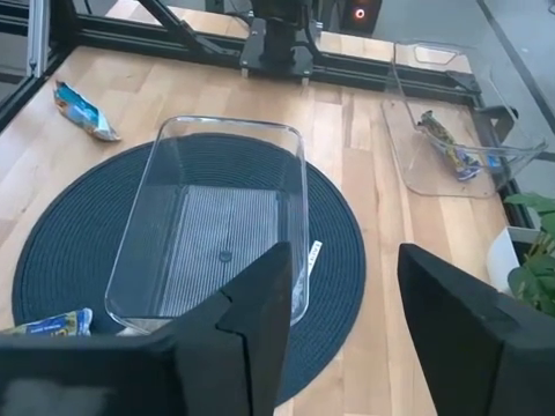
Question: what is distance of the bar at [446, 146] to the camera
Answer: ~46.0 cm

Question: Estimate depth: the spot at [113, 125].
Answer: ~56.2 cm

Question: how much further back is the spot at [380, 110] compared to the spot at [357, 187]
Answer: ~11.5 cm

